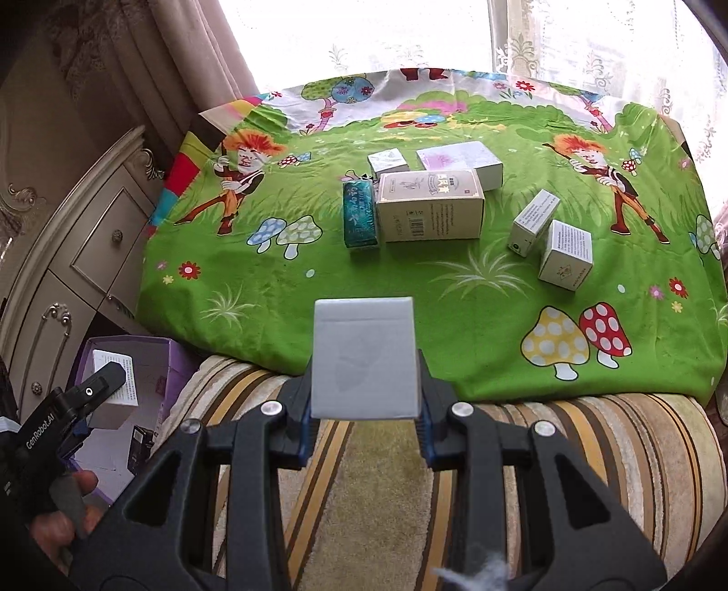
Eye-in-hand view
### what is distance of pixel (142, 207) to the camera
Tell me briefly.
It's roughly 46.9 cm from the lens.

### How far away from the viewer does pixel (542, 363) sit? Tell me briefly.
Close to 18.0 cm.

### What distance is pixel (268, 222) from the camera at? Tell me briefly.
Close to 34.5 cm.

